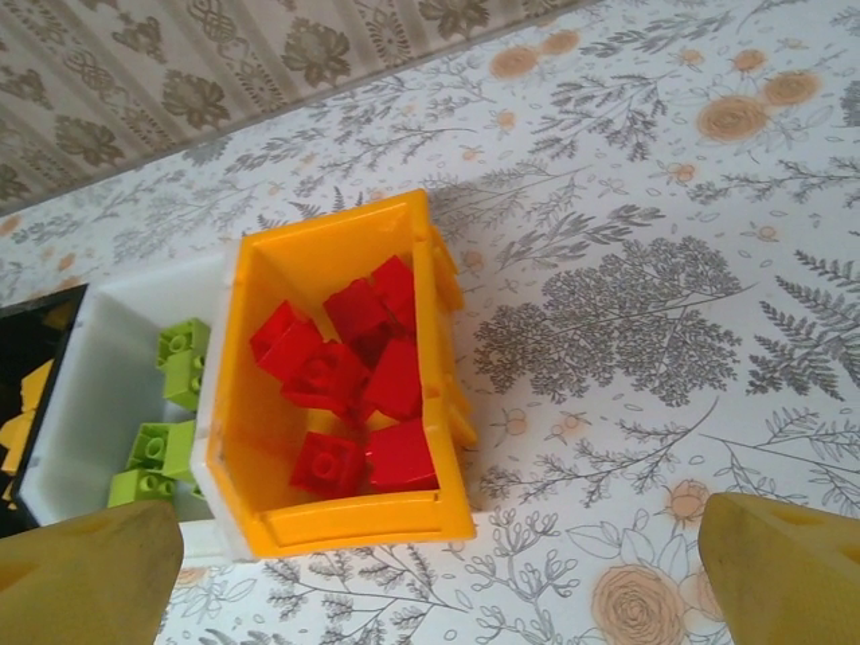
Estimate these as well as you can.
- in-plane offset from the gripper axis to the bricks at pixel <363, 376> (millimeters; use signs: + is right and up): (-40, -83)
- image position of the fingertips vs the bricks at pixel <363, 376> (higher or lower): lower
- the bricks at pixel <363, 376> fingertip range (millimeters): 210
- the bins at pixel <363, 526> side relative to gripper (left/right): left
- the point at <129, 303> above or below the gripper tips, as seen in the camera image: above
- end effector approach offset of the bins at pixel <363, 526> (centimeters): 12.1
